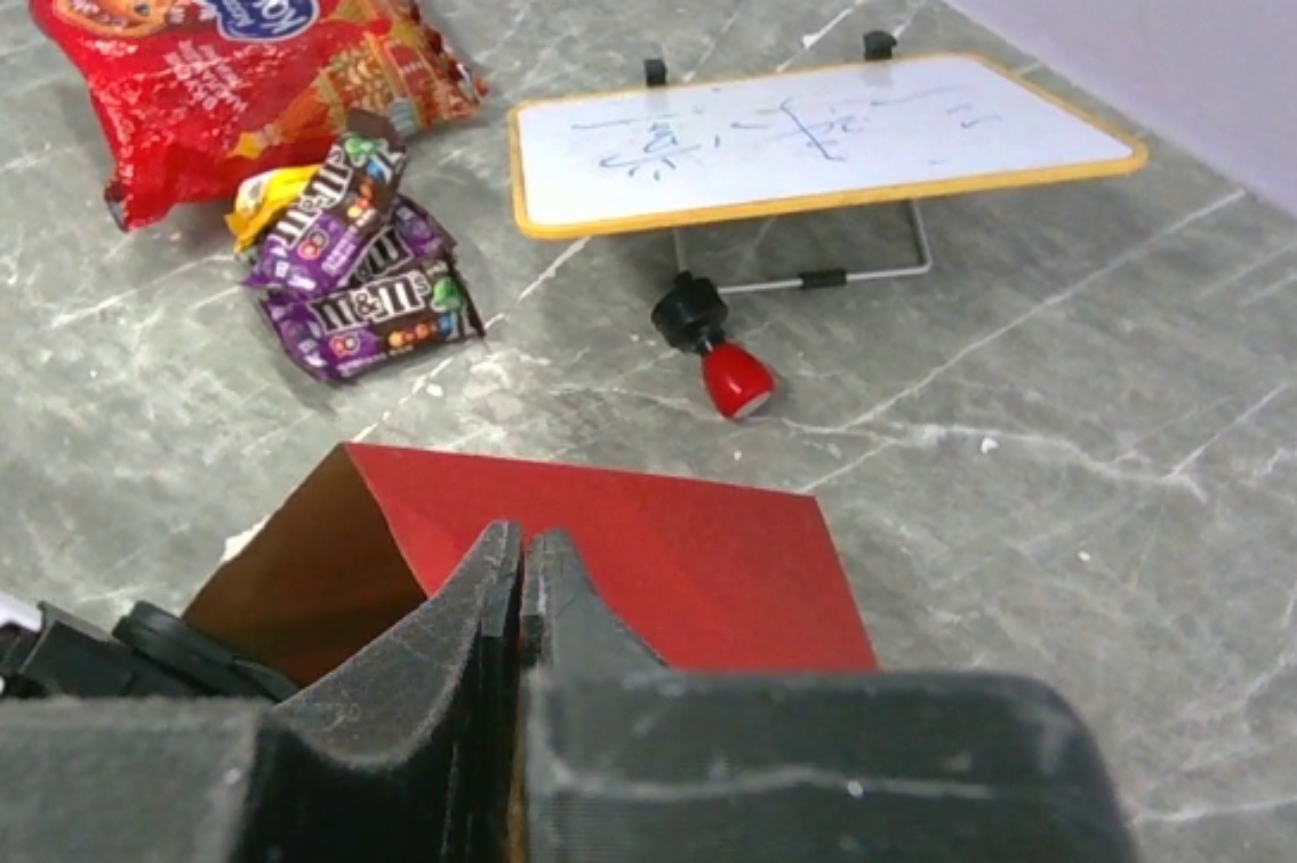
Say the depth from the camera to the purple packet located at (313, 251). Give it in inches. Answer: 21.0 in.
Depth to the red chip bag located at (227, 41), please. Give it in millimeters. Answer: Roughly 564 mm.
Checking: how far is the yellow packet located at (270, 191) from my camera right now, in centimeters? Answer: Estimated at 55.5 cm.
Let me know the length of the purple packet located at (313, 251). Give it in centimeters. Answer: 10.8 cm end to end.
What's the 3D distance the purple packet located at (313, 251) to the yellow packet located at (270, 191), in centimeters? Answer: 5.5 cm or so.
